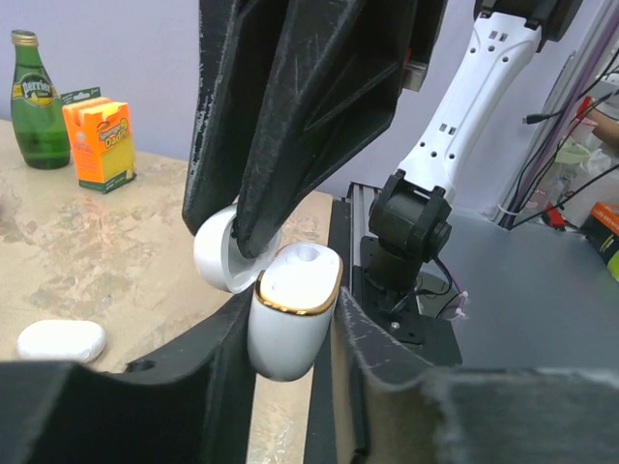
**Question:** How close are the fingertips to the charging case at (290, 324), distance-wise in inches? Return JSON.
**Answer:** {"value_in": 2}

**Question:** How far is the lid at (219, 257) from my fingertips in inches? Return JSON.
**Answer:** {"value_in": 2}

